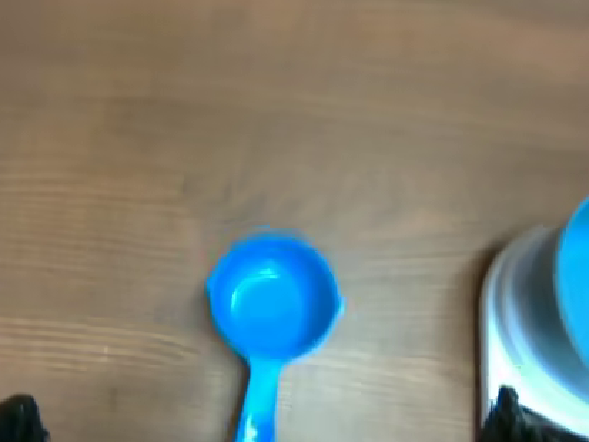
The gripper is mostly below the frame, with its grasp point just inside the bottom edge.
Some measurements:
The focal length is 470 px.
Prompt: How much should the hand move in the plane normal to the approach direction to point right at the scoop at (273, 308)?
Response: right: 0.002 m, then down: 0.121 m

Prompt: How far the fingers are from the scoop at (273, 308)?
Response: 0.264 m

